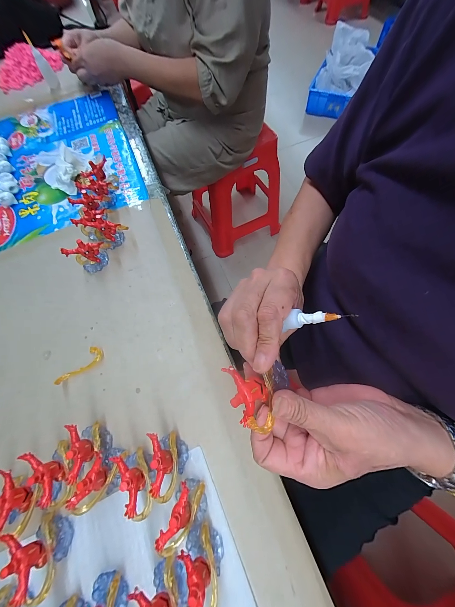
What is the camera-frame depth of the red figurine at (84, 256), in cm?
32.4
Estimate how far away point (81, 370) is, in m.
0.27
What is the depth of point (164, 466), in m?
0.21
